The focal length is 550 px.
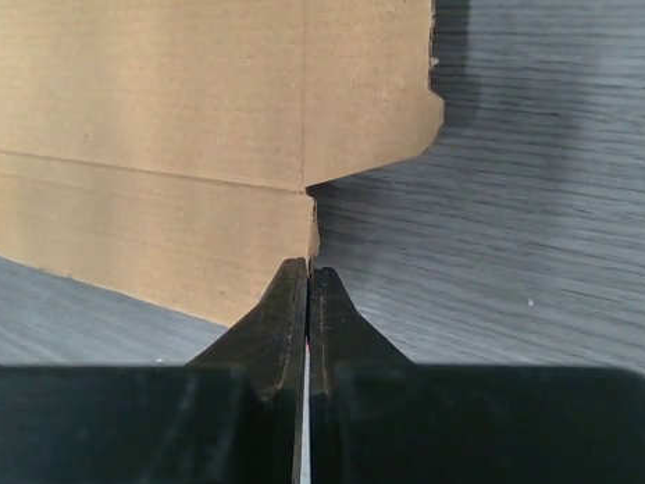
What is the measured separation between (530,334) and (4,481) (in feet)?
0.481

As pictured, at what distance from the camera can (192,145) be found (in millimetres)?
182

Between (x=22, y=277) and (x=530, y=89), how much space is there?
0.267m

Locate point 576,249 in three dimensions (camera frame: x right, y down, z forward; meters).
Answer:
(0.065, 0.002, 0.140)

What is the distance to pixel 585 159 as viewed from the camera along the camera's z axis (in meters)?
0.131

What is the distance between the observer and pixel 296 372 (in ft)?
0.267

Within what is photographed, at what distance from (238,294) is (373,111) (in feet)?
0.260

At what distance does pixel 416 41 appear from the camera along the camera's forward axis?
13.2 centimetres

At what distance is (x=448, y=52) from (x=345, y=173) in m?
0.043

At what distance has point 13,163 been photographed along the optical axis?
0.234 metres

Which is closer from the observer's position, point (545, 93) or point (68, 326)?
point (545, 93)

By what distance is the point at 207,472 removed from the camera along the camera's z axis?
0.115 feet

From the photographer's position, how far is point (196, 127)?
7.06 inches

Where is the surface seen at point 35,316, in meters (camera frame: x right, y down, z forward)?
(-0.155, 0.040, 0.294)

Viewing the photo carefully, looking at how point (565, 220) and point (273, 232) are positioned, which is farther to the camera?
point (273, 232)

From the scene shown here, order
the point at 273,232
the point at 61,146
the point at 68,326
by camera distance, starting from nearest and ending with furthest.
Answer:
the point at 273,232
the point at 61,146
the point at 68,326

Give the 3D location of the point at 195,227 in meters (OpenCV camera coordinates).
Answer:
(-0.044, -0.005, 0.190)

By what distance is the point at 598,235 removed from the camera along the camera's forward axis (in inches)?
5.37

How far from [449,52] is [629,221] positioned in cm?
6.1

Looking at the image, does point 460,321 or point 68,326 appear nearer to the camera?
point 460,321

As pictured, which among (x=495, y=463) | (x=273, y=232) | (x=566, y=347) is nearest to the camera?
(x=495, y=463)

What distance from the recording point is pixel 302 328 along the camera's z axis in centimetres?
9.9

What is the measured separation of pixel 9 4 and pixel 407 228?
0.183 metres
